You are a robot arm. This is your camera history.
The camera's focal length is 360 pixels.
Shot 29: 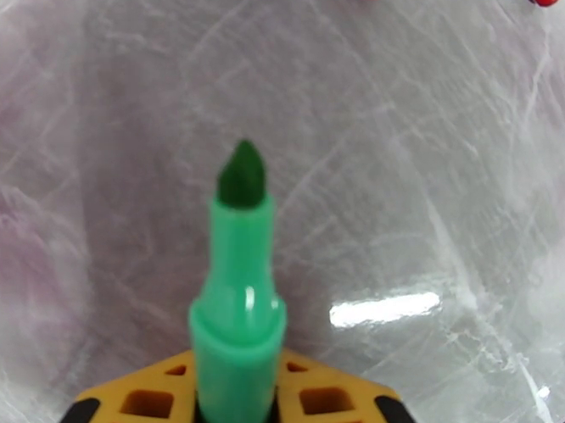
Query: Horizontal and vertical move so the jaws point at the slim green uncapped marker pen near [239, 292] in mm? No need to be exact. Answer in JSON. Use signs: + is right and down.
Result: {"right_mm": -2, "down_mm": -44}
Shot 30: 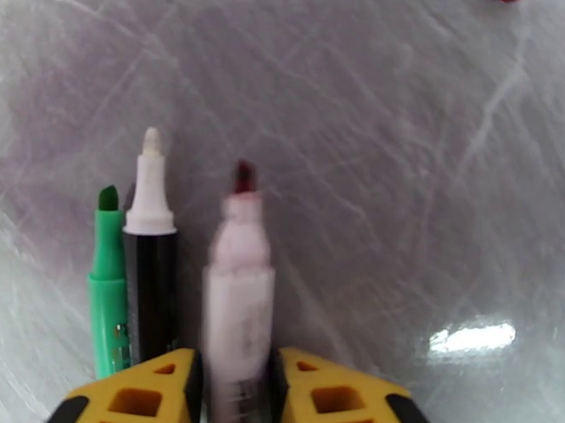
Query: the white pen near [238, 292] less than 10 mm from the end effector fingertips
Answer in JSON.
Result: {"estimate": false}
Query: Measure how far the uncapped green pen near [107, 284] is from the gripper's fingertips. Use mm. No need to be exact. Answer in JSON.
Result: {"estimate_mm": 45}
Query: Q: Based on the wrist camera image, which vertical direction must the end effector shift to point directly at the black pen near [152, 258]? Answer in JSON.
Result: {"estimate": "up"}
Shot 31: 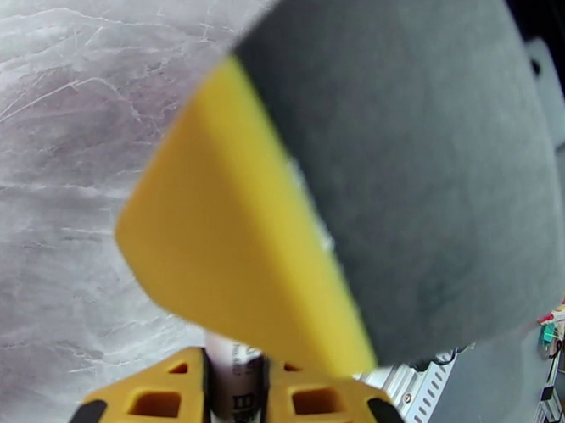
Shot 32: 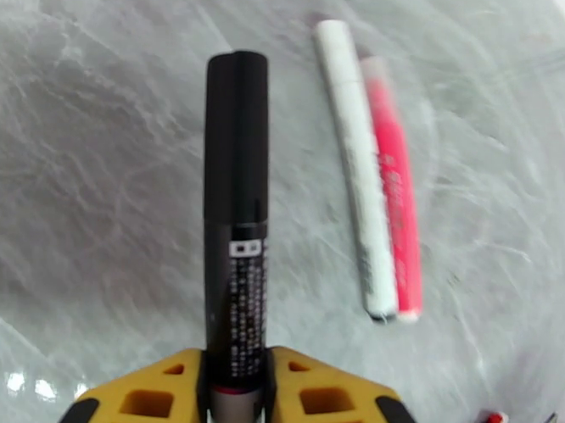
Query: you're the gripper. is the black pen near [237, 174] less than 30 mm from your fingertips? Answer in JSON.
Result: {"estimate": false}
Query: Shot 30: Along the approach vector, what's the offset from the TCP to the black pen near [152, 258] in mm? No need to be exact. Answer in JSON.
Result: {"estimate_mm": 12}
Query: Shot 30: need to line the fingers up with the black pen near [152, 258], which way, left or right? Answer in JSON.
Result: {"estimate": "left"}
